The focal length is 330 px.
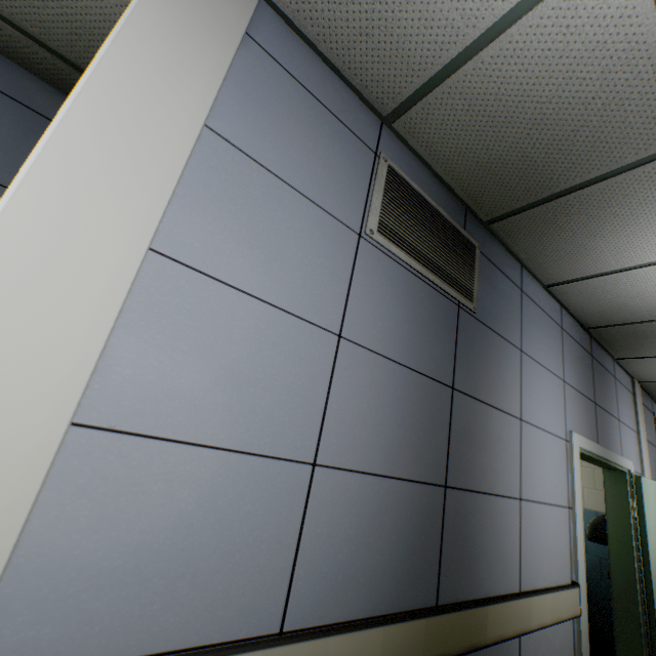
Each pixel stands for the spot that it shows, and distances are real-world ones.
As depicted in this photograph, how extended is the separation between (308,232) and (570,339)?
2.97 m

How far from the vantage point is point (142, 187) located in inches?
35.9

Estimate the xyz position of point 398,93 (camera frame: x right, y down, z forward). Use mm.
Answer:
(332, -1106, 1549)

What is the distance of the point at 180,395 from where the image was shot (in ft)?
3.04

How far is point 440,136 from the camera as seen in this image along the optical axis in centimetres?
171

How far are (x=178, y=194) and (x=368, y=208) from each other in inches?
33.8

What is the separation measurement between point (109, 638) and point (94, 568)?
0.16 meters

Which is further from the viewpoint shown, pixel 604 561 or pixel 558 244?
pixel 604 561

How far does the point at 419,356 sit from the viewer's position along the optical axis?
162 cm

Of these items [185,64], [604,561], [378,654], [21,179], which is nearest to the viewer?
[21,179]

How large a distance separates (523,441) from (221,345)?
2113mm

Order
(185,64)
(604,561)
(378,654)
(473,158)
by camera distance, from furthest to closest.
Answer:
1. (604,561)
2. (473,158)
3. (378,654)
4. (185,64)

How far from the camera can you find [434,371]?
1678mm

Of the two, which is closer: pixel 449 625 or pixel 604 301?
pixel 449 625

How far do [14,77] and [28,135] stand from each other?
0.33m

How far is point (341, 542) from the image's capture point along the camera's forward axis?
119 centimetres

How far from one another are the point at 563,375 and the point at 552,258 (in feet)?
3.48

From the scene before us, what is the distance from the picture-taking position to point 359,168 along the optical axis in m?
1.54

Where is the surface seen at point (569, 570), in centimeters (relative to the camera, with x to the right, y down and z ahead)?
(171, 172, 233)

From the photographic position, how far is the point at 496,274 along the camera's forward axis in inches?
90.2

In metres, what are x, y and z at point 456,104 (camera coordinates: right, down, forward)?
(0.60, -1.05, 1.54)

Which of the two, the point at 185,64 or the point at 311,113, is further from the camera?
the point at 311,113

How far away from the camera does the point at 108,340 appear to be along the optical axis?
0.81 meters
